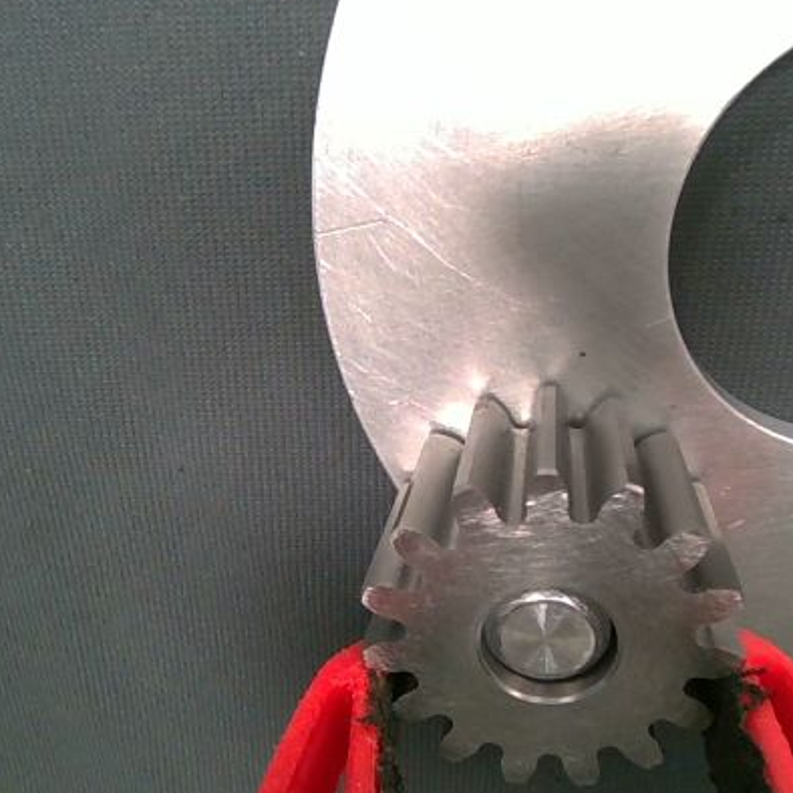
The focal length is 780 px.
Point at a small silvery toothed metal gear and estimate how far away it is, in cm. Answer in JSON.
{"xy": [550, 582], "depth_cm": 7.9}
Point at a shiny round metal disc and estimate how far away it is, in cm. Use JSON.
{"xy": [516, 121], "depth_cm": 8.8}
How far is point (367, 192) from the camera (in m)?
0.09
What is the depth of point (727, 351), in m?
0.10
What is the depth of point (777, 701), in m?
0.08
